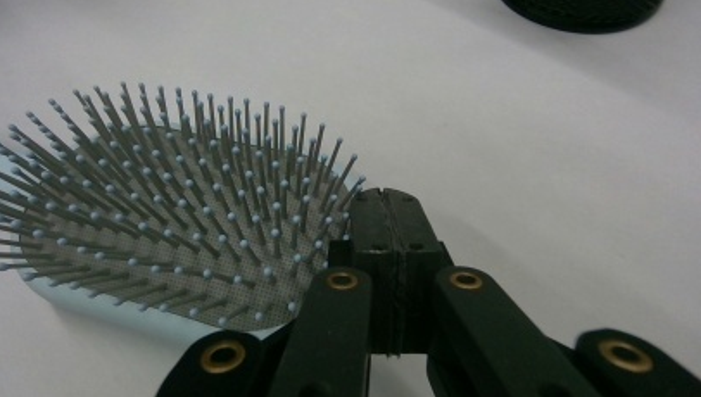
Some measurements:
The surface at [95, 31] lies at roughly 8 inches from the camera.
The scene depth at the surface at [6, 66] is 7 inches.
Of the surface at [418, 373] and the surface at [289, 114], the one sitting further away is the surface at [289, 114].
The hairbrush at [164, 230] is at a depth of 4 inches.
